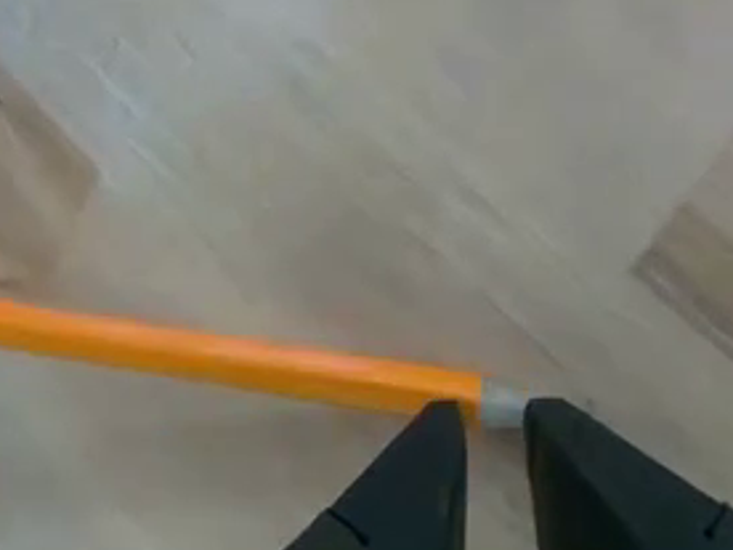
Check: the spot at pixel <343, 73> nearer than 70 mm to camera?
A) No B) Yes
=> A
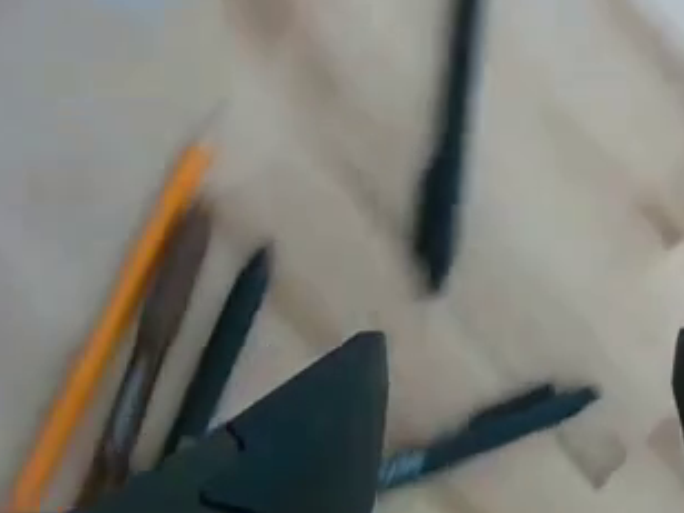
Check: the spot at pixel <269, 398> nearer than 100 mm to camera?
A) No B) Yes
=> B
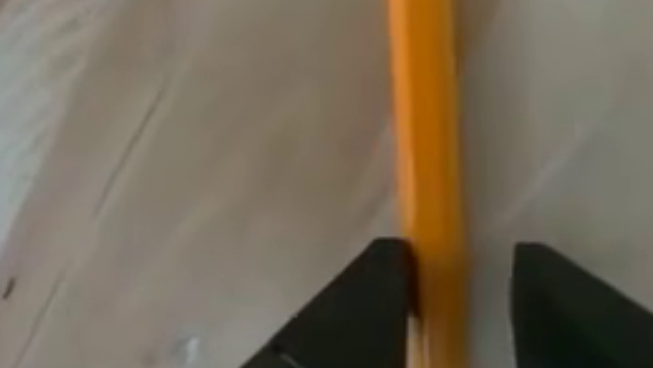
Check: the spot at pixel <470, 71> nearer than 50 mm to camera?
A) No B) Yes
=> A
